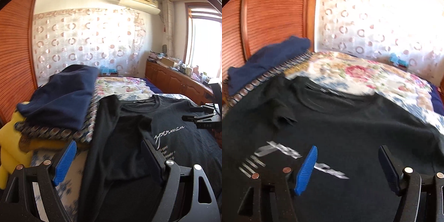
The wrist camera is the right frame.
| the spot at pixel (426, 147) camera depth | 0.14 meters |
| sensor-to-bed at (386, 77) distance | 0.91 meters |
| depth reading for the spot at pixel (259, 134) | 0.19 meters |
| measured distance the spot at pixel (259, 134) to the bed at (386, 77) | 0.99 meters |
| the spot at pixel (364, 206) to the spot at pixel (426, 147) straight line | 0.14 meters |
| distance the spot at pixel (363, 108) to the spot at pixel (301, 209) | 0.21 meters |
